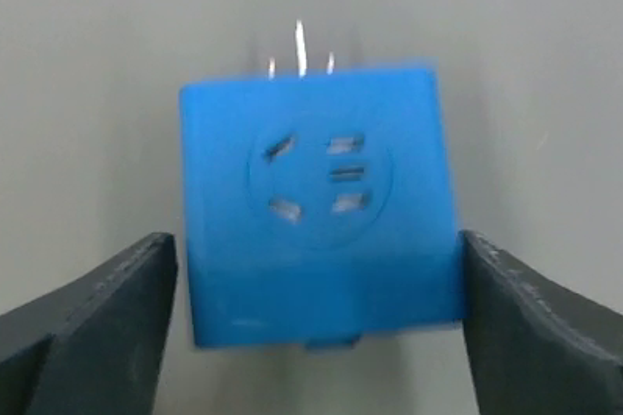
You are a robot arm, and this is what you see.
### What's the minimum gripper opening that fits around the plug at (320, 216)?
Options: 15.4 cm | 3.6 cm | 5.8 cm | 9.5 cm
5.8 cm

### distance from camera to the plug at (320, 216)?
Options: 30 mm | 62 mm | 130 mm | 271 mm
130 mm

